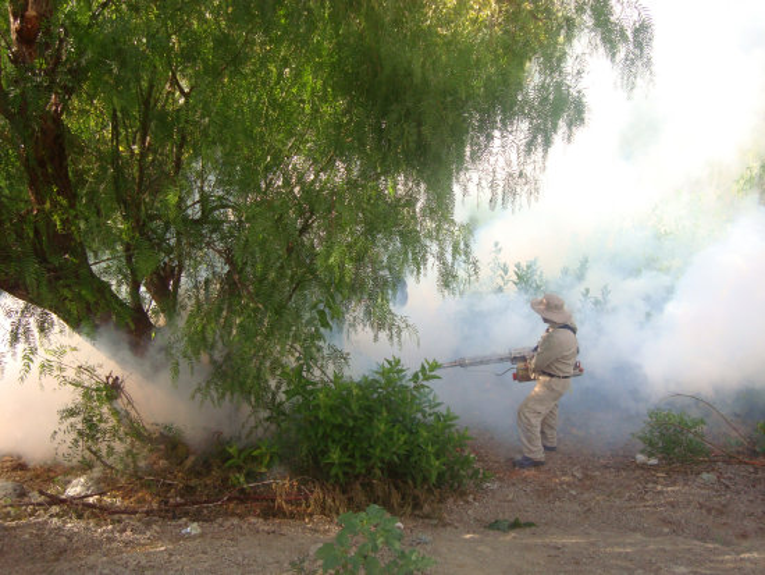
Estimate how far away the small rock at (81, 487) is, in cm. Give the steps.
Opposite edges: (63, 492), (99, 485)
Actual size ≈ 24.8 cm
Size in pixels = √((99 − 63)² + (492 − 485)²) = 37 px
Focal length ≈ 680 px
Depth = focal length × actual size / size in pixels = 680 × 24.8 / 37 = 455.8 cm
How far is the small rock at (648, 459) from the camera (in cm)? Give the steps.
Opposite edges: (634, 457), (658, 463)
Actual size ≈ 20.5 cm
Size in pixels = √((658 − 634)² + (463 − 457)²) = 25 px
Depth = focal length × actual size / size in pixels = 680 × 20.5 / 25 = 557.6 cm
